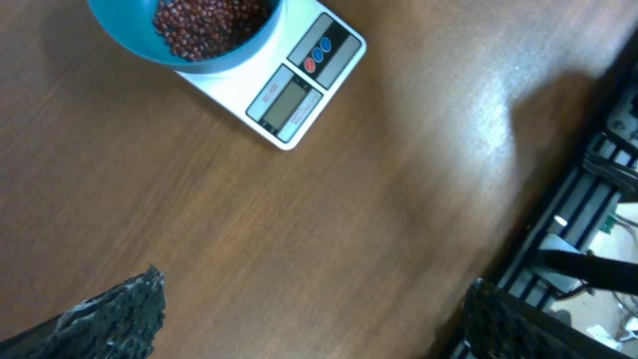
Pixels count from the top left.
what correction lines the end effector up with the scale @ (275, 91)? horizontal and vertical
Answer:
4.7 cm to the left, then 0.6 cm up
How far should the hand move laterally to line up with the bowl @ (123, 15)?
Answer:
17.5 cm to the left
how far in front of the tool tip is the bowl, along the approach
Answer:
25.0 cm
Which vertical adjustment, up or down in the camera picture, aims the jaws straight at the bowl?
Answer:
up
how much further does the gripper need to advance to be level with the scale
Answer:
27.8 cm
